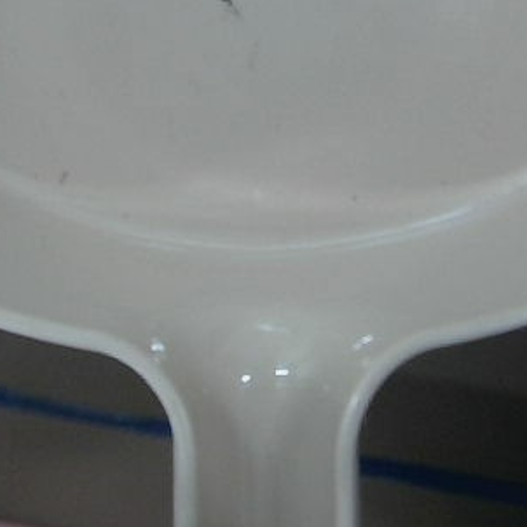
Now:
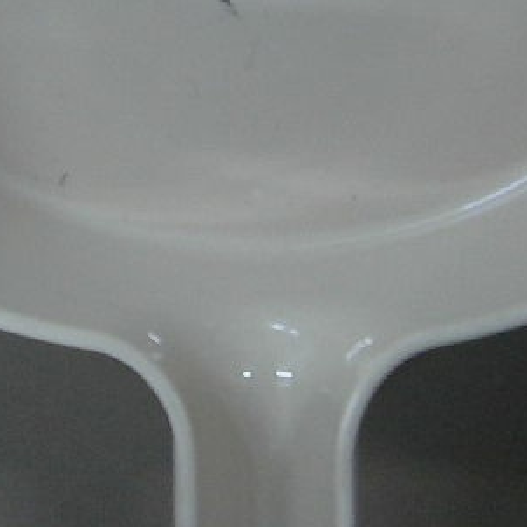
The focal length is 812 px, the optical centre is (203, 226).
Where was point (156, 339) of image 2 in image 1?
moved
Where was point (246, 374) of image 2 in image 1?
moved
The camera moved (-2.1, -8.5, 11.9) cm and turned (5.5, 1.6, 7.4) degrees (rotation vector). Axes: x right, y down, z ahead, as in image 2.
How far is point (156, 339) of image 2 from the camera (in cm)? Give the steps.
Match in image 1: it moved, so can't triangulate
Depth by eye ≈ 15.4 cm
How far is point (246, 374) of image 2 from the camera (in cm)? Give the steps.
Match in image 1: it moved, so can't triangulate
Depth by eye ≈ 15.1 cm
